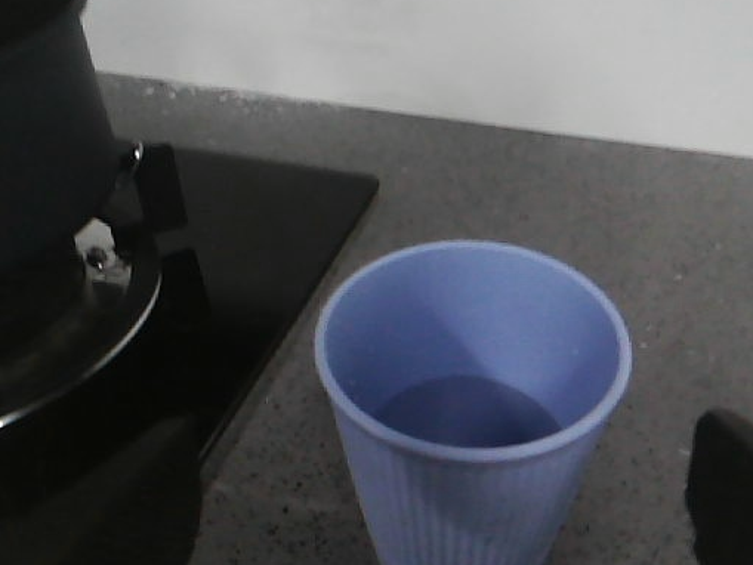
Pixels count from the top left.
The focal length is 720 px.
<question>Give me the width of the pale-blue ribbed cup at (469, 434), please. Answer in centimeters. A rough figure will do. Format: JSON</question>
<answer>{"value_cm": 8}</answer>
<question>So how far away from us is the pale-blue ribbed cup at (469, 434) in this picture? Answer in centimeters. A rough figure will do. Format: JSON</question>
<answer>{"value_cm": 25}</answer>
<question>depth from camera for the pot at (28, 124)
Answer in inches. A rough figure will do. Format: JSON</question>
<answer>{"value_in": 10}</answer>
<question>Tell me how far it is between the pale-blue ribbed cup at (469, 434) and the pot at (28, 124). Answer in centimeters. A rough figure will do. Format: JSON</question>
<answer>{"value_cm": 18}</answer>
